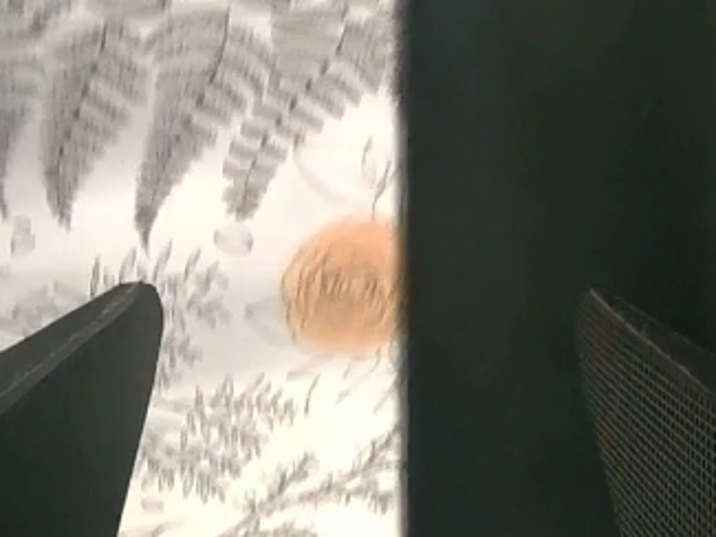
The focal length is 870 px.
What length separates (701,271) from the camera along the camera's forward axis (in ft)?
0.810

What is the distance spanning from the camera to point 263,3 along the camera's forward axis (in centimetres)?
17.5

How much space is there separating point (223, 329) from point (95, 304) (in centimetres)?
8.1

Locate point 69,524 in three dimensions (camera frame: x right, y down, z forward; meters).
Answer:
(-0.036, 0.032, 0.112)

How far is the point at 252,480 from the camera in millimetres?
246

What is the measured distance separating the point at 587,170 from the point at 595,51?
0.032 m

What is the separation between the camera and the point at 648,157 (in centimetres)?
21.9

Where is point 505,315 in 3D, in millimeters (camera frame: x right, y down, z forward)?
(40, 13, 236)

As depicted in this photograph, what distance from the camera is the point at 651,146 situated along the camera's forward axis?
21.7 cm

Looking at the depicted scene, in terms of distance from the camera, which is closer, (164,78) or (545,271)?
(164,78)

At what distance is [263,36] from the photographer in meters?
0.178

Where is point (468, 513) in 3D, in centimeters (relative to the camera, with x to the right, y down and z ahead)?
(3.5, 7.7, 27.6)

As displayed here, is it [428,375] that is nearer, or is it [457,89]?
[457,89]

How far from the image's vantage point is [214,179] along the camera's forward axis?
0.193m

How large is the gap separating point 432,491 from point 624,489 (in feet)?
0.489

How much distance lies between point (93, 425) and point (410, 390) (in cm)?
13.4

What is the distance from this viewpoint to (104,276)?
198 mm

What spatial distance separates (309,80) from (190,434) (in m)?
0.101

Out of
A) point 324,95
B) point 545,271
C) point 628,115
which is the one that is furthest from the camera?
point 545,271

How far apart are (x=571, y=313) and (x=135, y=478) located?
12.6cm

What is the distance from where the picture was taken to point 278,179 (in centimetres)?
19.7

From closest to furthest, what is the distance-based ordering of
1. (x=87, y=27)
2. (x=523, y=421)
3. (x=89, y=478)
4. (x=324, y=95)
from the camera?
(x=89, y=478) → (x=87, y=27) → (x=324, y=95) → (x=523, y=421)

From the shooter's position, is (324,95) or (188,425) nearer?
(324,95)
